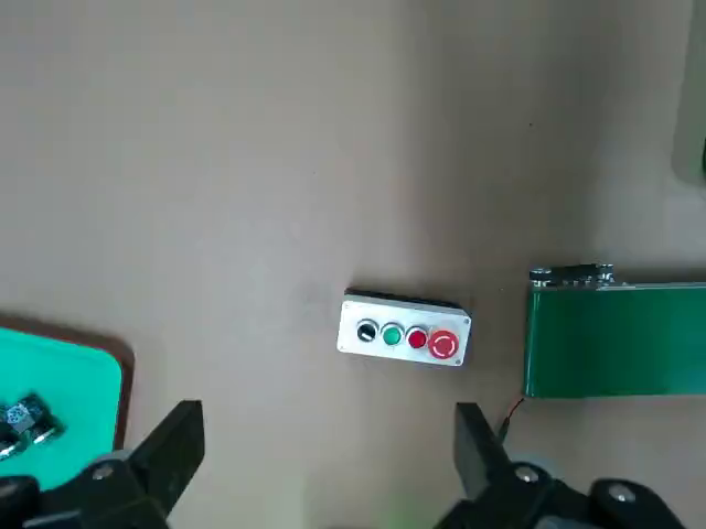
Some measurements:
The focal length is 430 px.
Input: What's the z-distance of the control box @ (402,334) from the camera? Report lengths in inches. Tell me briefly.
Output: Roughly 21.9 inches from the viewpoint.
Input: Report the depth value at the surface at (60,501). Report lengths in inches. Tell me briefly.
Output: Close to 3.7 inches.
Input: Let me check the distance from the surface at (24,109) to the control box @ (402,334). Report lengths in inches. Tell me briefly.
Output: That's roughly 23.1 inches.
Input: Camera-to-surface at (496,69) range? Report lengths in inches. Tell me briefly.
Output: 22.0 inches from the camera.
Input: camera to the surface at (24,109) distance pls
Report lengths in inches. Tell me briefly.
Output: The depth is 22.5 inches.
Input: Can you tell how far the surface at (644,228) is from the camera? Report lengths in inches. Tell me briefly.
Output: It's roughly 23.7 inches from the lens.
